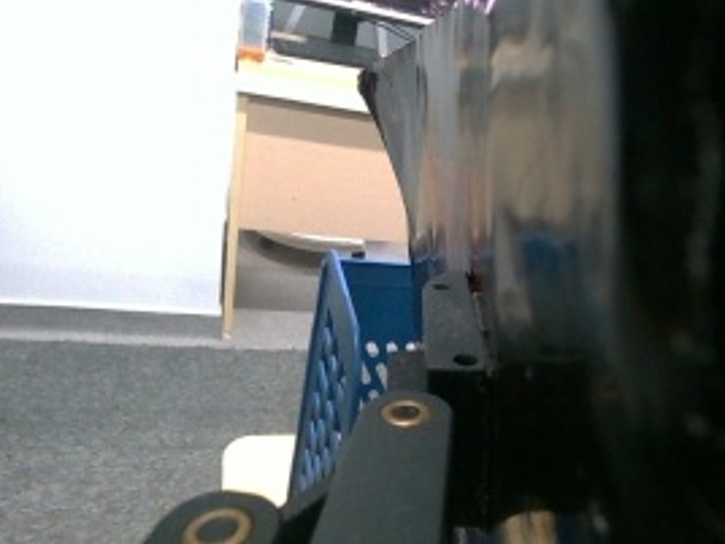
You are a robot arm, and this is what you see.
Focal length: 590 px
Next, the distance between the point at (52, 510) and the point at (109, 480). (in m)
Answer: Approx. 0.110 m.
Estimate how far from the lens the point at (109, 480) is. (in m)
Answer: Approx. 1.235 m.
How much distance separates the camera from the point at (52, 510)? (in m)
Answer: Approx. 1.155 m.
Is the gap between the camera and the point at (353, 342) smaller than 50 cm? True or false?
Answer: True.
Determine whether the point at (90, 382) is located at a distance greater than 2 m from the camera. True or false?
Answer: False.
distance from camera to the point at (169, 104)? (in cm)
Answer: Approx. 141.2 cm.
